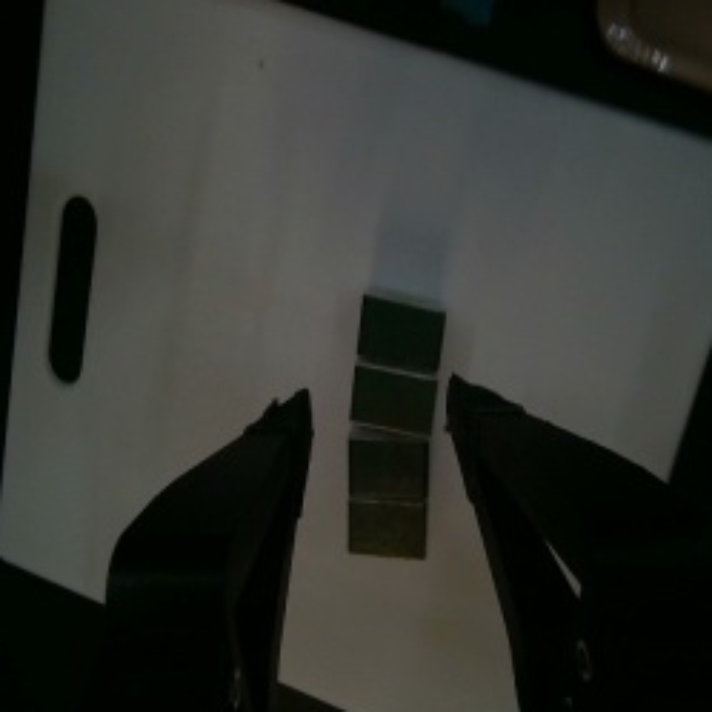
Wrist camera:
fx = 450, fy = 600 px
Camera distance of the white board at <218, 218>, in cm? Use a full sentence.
The white board at <218, 218> is at a depth of 26.6 cm.

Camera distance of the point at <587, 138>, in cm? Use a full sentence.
The point at <587, 138> is at a depth of 23.3 cm.

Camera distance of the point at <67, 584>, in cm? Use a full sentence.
The point at <67, 584> is at a depth of 30.3 cm.

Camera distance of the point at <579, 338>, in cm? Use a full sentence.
The point at <579, 338> is at a depth of 24.7 cm.

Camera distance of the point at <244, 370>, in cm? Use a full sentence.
The point at <244, 370> is at a depth of 27.3 cm.

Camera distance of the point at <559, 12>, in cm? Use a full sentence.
The point at <559, 12> is at a depth of 22.8 cm.

